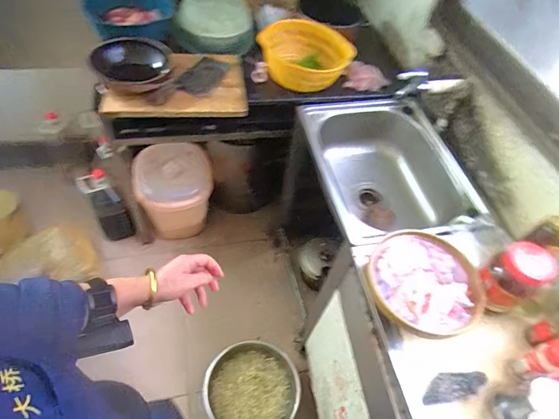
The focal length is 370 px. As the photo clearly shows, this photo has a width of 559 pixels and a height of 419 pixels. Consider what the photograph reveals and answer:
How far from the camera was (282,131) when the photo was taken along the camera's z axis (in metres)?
1.26

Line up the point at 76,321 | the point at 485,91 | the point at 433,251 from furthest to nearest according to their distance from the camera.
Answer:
1. the point at 485,91
2. the point at 433,251
3. the point at 76,321

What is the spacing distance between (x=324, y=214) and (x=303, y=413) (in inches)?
30.61

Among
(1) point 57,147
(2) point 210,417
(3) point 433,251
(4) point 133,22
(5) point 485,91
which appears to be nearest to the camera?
(3) point 433,251

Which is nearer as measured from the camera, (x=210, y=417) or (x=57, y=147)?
(x=210, y=417)

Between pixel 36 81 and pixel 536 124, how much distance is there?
1.63m

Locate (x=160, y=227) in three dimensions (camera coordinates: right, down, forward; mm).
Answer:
(-514, 78, 1564)

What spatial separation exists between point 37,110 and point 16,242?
0.54m

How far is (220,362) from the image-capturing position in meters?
1.31

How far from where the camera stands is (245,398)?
1267mm

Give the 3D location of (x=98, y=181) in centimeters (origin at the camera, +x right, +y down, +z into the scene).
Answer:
(-68.9, -10.6, 138.2)

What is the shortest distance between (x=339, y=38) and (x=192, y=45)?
0.48 meters

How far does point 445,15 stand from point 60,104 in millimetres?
1431

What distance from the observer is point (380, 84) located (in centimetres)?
122.2

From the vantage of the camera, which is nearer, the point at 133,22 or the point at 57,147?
the point at 133,22

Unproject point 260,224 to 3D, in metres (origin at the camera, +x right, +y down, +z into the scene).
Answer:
(-0.092, 0.071, 1.725)

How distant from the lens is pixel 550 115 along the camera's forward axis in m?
0.83

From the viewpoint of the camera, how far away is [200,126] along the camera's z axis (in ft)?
3.78

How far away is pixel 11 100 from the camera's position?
1448 millimetres

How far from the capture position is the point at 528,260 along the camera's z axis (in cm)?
68.6

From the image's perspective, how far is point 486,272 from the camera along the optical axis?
757 mm

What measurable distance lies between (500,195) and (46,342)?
102.9cm

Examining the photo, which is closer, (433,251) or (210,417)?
(433,251)
